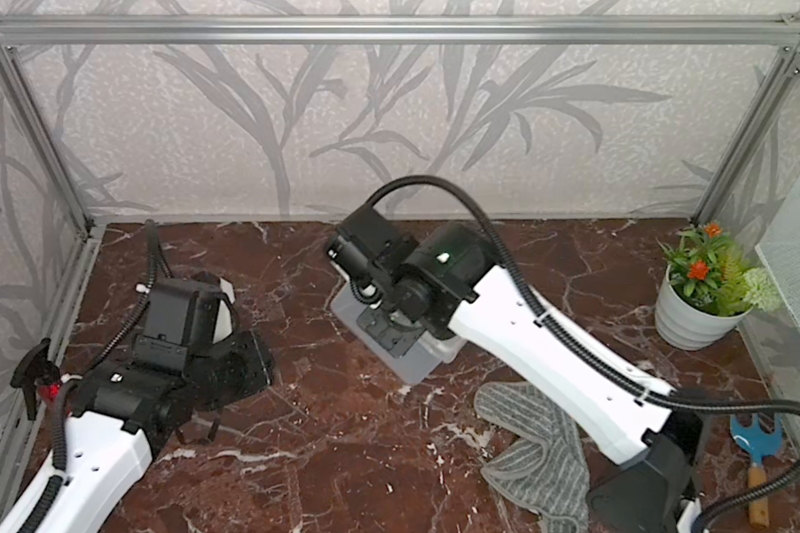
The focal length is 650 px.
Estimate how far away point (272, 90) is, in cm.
106.1
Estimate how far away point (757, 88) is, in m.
1.054
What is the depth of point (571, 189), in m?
1.228
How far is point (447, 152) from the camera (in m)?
1.162
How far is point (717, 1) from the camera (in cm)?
94.8
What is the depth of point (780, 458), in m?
0.931
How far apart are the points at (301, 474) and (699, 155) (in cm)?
88.2
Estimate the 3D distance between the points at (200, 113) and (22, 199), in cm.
32.5
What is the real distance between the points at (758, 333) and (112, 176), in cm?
116.9
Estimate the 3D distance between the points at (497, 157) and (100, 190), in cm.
73.3
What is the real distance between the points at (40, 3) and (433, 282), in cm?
77.6
